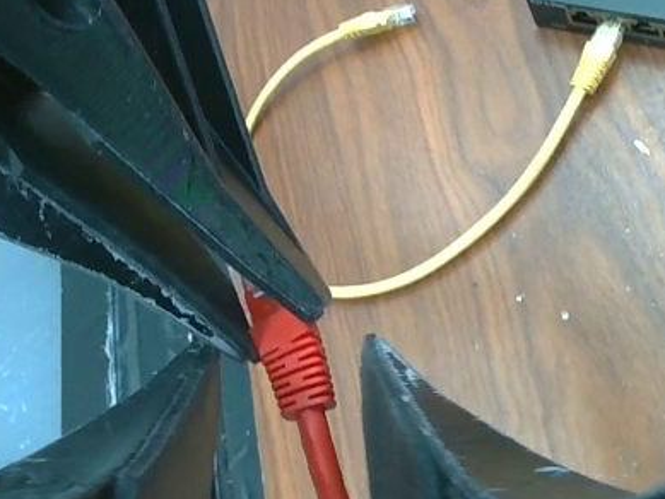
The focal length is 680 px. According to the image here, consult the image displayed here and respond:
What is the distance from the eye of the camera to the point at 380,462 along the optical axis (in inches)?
4.44

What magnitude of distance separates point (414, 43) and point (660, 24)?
0.435ft

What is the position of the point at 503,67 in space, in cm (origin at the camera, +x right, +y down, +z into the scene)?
(9.0, -9.6, 36.4)

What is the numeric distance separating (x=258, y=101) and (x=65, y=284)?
0.627ft

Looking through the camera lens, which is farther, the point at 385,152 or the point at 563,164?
the point at 385,152

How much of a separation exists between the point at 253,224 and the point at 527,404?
0.733ft

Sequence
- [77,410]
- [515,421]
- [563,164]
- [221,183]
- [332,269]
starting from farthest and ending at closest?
[77,410], [332,269], [563,164], [515,421], [221,183]

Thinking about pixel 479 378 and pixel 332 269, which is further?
pixel 332 269

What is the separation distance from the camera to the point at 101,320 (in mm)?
442

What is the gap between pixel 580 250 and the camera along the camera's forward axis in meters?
0.316

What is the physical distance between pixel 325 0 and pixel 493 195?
0.608ft

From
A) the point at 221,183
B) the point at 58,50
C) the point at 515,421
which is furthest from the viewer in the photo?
the point at 515,421

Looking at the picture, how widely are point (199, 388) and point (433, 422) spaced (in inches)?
1.60

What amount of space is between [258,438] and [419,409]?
0.930 feet

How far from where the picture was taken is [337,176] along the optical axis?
0.394 meters

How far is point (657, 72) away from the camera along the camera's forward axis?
0.324 m

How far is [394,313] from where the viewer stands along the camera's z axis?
13.79 inches

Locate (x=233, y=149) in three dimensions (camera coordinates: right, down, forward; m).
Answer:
(-0.021, -0.021, 0.145)

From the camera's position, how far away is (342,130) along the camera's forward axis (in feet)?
1.318

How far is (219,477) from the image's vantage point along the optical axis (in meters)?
0.374

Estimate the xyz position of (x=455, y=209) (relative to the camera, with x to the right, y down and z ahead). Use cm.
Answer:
(6.3, -2.1, 35.2)

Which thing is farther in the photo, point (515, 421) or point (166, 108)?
point (515, 421)

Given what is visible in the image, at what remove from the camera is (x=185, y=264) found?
0.130 m
